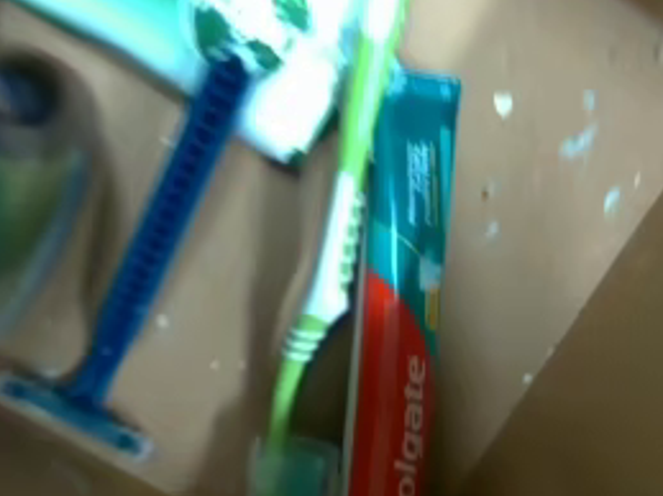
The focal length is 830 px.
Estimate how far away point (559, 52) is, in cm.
21.9
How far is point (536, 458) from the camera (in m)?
0.21
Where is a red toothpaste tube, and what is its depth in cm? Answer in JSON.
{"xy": [408, 193], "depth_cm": 20.5}
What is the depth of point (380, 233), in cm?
20.3
